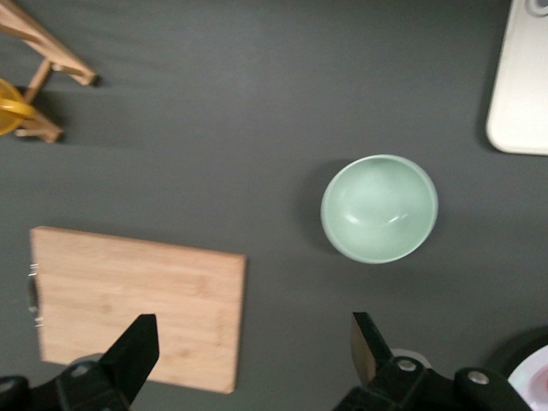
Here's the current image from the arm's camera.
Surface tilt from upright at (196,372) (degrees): 89 degrees
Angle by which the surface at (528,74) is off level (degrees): 1 degree
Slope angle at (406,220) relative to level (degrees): 55 degrees
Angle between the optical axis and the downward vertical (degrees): 14 degrees
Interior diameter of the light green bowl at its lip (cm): 12.7 cm
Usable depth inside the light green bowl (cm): 4.5 cm
